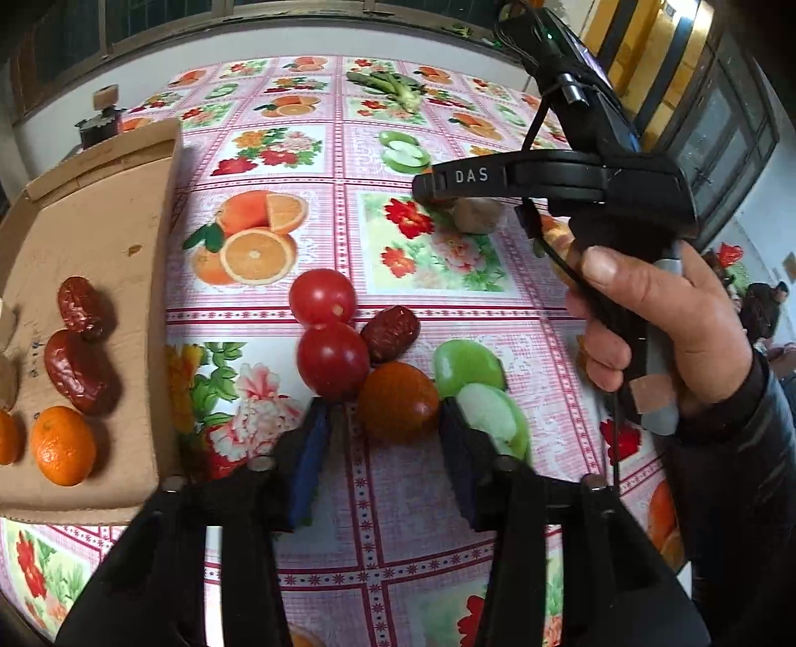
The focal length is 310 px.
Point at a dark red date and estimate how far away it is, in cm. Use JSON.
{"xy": [393, 329], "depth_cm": 13.5}
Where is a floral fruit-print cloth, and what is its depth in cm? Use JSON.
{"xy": [299, 164], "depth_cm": 22.1}
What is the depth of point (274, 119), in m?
0.267
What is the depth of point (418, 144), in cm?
27.2
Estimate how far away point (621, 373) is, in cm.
12.2
